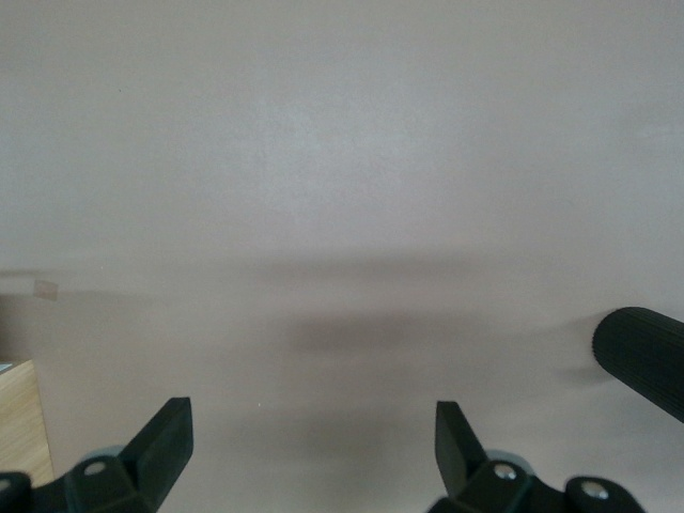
From the camera, how far is pixel 158,336?
Approx. 20.5 inches.

Need depth of pixel 292,217 from the camera.
Approx. 19.7 inches.

What distance is there between pixel 498,399 and the black ribbed cylinder at 641,353?
Approx. 6.8 inches.

